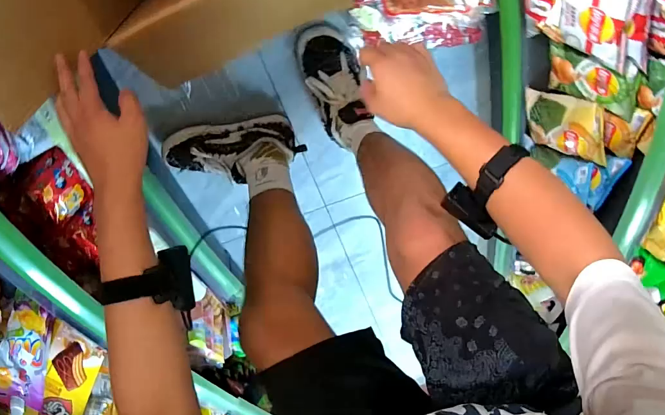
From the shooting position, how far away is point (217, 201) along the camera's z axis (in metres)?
0.952

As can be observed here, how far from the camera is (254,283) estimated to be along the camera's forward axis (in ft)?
1.896

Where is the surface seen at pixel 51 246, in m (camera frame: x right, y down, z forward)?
(-0.484, 0.065, 0.553)

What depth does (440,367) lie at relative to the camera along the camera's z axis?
423mm

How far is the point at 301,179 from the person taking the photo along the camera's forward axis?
0.963 m

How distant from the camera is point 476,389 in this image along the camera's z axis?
39.3 centimetres

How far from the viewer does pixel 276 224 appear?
638 mm

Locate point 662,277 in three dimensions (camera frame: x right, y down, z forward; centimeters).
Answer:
(60.2, 12.4, 52.6)

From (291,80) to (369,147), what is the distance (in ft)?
0.819

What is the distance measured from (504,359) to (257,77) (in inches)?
26.15

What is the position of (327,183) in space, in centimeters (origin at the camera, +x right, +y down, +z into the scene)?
(-1.3, -6.4, 103.7)

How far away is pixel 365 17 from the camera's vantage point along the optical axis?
0.642 metres

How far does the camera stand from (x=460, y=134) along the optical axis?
39.2 cm

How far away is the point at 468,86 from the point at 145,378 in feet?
3.280

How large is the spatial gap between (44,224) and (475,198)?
636 millimetres

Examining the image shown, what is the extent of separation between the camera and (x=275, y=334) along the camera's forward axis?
0.508 meters

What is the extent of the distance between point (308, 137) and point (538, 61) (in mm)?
536

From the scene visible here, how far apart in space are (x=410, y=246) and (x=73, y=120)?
1.314 ft
